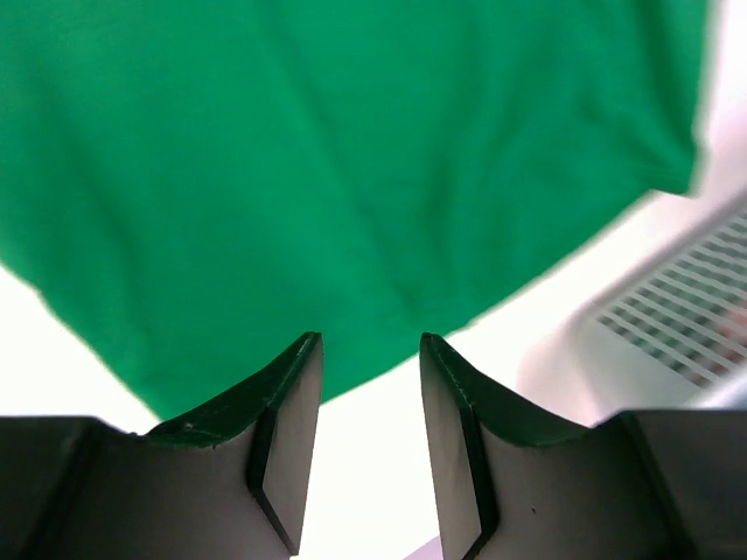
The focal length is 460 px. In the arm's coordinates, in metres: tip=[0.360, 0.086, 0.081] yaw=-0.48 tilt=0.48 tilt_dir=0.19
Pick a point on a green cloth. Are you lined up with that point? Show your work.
Green cloth: pixel (237, 175)
Where the gripper would land: (310, 245)
Gap right in the image ≈ -0.026 m
Gap up in the image ≈ 0.037 m
Image right, in the arm's axes = (cos(yaw), sin(yaw)) = (cos(-0.48), sin(-0.48)) = (0.887, -0.462)
Image up, in the arm's axes = (-sin(yaw), cos(yaw)) = (0.462, 0.887)
Move = gap right × image right + gap up × image up = -0.026 × (0.887, -0.462) + 0.037 × (0.462, 0.887) = (-0.006, 0.045) m
Goal = tip + move = (0.360, 0.086) + (-0.006, 0.045) = (0.354, 0.131) m
Distance to move = √((-0.006)² + 0.045²) = 0.045 m
Lined up (within 0.02 m)? 0.045 ≥ 0.02, so no
